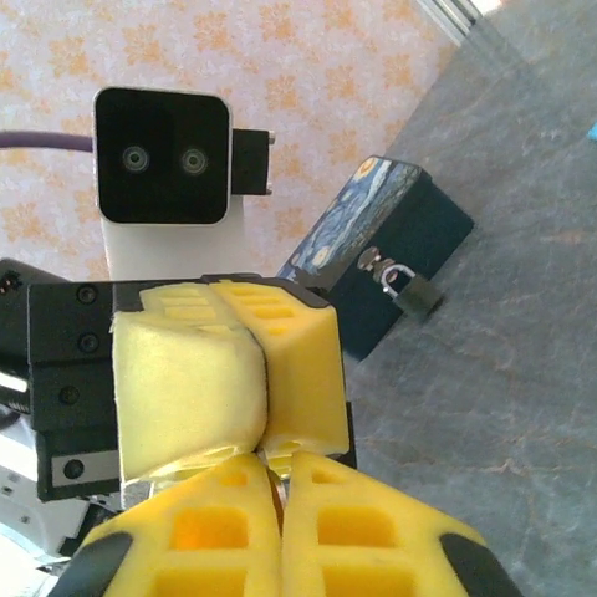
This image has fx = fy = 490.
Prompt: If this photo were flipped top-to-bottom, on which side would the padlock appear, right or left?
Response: Right.

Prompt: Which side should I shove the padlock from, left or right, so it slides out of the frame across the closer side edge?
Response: Left.

